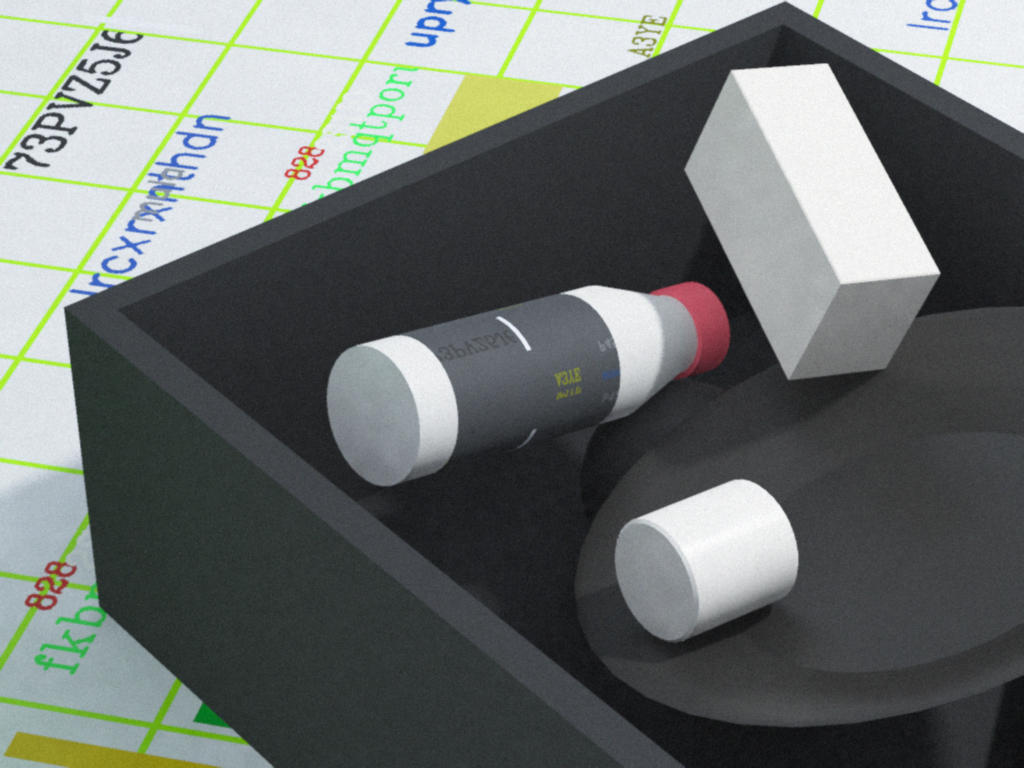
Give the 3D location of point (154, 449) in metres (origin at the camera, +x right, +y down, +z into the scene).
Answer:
(-0.109, 0.020, 0.978)

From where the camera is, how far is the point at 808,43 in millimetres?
1120

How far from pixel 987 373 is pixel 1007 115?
1.054 ft

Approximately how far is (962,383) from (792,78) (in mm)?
111

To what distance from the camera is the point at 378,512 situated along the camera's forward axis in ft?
3.60

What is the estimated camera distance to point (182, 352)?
1.02m

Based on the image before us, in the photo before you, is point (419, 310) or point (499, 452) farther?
point (419, 310)

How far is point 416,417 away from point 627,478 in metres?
0.09

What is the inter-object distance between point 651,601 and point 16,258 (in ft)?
1.28

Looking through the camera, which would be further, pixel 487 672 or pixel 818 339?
pixel 818 339

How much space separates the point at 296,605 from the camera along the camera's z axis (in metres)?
0.94

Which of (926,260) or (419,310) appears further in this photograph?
(419,310)

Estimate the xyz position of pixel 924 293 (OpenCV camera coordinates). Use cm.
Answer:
(12.7, -2.8, 99.4)

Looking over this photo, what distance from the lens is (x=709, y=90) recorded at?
1.12 metres

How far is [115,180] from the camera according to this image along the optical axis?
4.187 feet

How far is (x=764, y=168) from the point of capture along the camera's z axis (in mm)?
1008

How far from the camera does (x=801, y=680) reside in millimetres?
915
